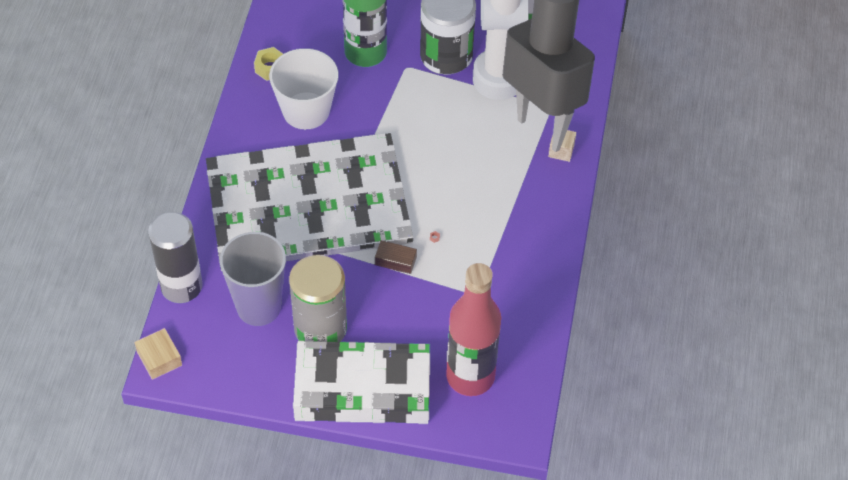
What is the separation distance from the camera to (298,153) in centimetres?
220.7

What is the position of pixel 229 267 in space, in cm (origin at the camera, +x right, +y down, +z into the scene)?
(-23.8, 3.4, 203.1)

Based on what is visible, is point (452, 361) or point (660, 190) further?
point (660, 190)

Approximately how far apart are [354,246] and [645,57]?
1.53 m

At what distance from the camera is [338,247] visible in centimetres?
212.6

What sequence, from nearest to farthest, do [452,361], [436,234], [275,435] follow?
[452,361] → [436,234] → [275,435]

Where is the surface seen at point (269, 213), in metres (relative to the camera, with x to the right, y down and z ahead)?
(-0.201, -0.034, 2.152)

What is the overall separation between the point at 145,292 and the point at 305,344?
1206 mm

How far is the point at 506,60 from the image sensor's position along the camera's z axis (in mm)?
1744

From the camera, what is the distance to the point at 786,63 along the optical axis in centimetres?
349.9

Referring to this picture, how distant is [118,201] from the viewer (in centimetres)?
327.5

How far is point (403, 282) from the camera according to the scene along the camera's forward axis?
2114 mm

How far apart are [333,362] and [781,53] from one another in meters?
1.82

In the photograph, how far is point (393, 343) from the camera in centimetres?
202.0

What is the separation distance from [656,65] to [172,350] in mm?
1740

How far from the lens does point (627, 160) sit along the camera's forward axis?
10.995ft

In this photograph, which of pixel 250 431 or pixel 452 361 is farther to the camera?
pixel 250 431
